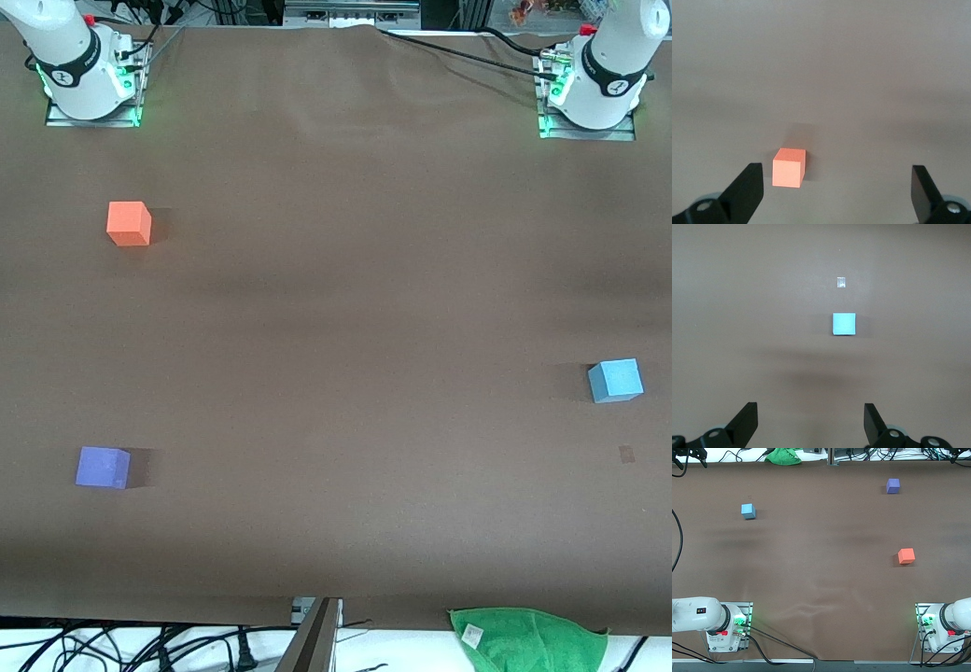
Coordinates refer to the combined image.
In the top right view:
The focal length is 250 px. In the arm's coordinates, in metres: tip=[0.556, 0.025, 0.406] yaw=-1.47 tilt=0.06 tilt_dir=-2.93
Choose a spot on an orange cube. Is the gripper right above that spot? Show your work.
Orange cube: pixel (790, 168)
Going straight down, the gripper lands at: (848, 73)
Offset right in the picture ≈ -0.129 m
Offset up in the picture ≈ -0.199 m
Picture right, in the arm's axes = (cos(yaw), sin(yaw)) = (cos(-1.47), sin(-1.47)) = (0.101, -0.995)
Picture up, in the arm's axes = (-sin(yaw), cos(yaw)) = (0.995, 0.101)
Move = offset right * picture right + offset up * picture up = -0.129 * (0.101, -0.995) + (-0.199) * (0.995, 0.101) = (-0.211, 0.108) m
Target = tip + move = (0.556, 0.025) + (-0.211, 0.108) = (0.345, 0.133) m
Distance to move = sqrt((-0.211)^2 + 0.108^2) = 0.237 m
Lined up (within 0.02 m)? 0.237 >= 0.02, so no
